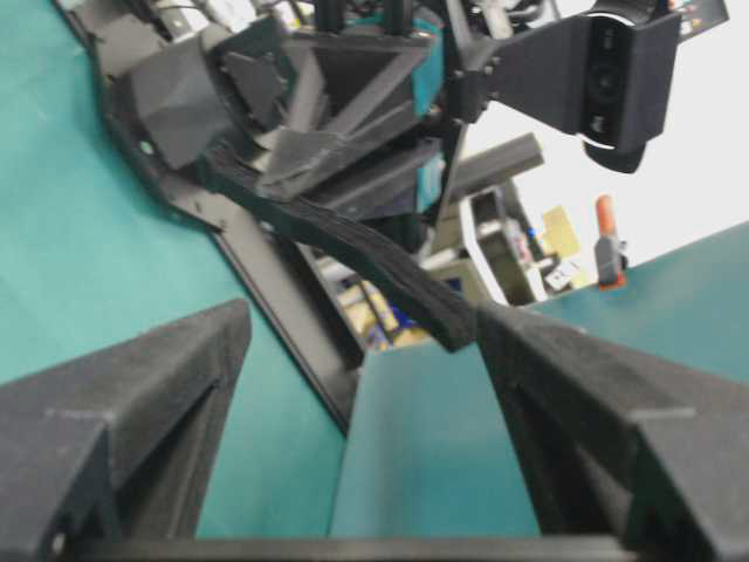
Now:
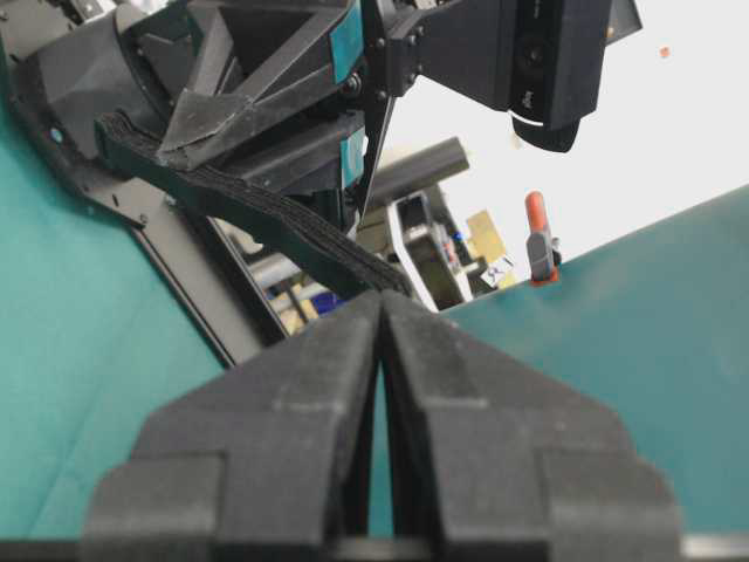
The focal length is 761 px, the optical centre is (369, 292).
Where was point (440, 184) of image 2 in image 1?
[514, 179]
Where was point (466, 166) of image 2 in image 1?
[540, 162]
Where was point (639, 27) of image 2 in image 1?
[725, 18]
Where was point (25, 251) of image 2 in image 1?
[117, 256]
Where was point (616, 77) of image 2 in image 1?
[700, 70]
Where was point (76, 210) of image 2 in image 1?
[162, 216]
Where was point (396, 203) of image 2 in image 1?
[469, 198]
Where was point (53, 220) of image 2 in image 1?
[142, 227]
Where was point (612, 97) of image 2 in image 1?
[696, 91]
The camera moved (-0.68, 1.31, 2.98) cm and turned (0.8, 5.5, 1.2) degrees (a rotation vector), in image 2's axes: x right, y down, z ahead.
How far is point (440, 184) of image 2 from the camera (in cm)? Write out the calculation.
Match in image 1: (514, 179)
Lens distortion: small
Corrected for the turn = (514, 179) rotated by (-0.8, -5.5, -1.2) degrees = (437, 189)
Shift in y = 189 - 184 = 5 px, too small to triangulate
Estimated depth ≈ 256.8 cm
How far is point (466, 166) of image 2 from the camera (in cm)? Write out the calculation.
Match in image 1: (540, 162)
Lens distortion: small
Corrected for the turn = (540, 162) rotated by (-0.8, -5.5, -1.2) degrees = (462, 172)
Shift in y = 172 - 166 = 6 px, too small to triangulate
Estimated depth ≈ 234.9 cm
